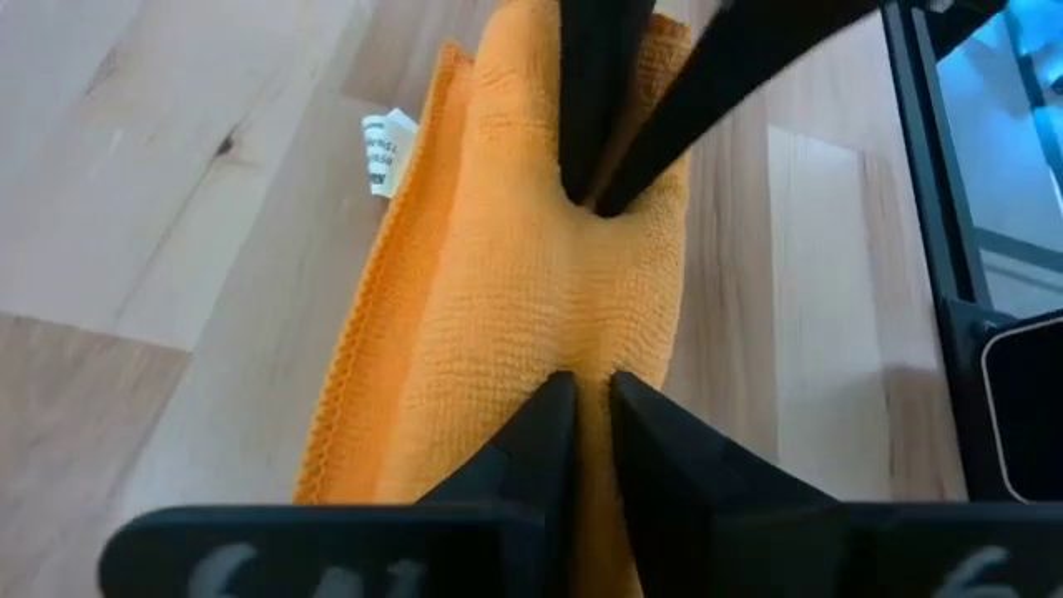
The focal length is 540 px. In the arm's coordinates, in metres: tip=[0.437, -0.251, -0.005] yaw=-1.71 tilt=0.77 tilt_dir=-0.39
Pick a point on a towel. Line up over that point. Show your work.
Towel: pixel (519, 289)
Where the gripper would land: (585, 398)
Gap right in the image ≈ -0.016 m
Gap up in the image ≈ 0.019 m
Image right, in the arm's axes = (cos(yaw), sin(yaw)) = (cos(-1.71), sin(-1.71)) = (-0.139, -0.990)
Image up, in the arm's axes = (-sin(yaw), cos(yaw)) = (0.990, -0.139)
Move = gap right * image right + gap up * image up = -0.016 * (-0.139, -0.990) + 0.019 * (0.990, -0.139) = (0.021, 0.013) m
Goal = tip + move = (0.437, -0.251) + (0.021, 0.013) = (0.458, -0.238) m
Distance to move = sqrt(0.021^2 + 0.013^2) = 0.025 m
Lined up before moving (within 0.02 m)? 0.025 >= 0.02, so no
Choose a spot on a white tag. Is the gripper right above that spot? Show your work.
White tag: pixel (389, 130)
Where the gripper would land: (585, 398)
Gap right in the image ≈ -0.044 m
Gap up in the image ≈ 0.056 m
Image right, in the arm's axes = (cos(yaw), sin(yaw)) = (cos(-1.71), sin(-1.71)) = (-0.139, -0.990)
Image up, in the arm's axes = (-sin(yaw), cos(yaw)) = (0.990, -0.139)
Move = gap right * image right + gap up * image up = -0.044 * (-0.139, -0.990) + 0.056 * (0.990, -0.139) = (0.062, 0.036) m
Goal = tip + move = (0.437, -0.251) + (0.062, 0.036) = (0.499, -0.215) m
Distance to move = sqrt(0.062^2 + 0.036^2) = 0.072 m
Lined up (within 0.02 m)? 0.072 >= 0.02, so no
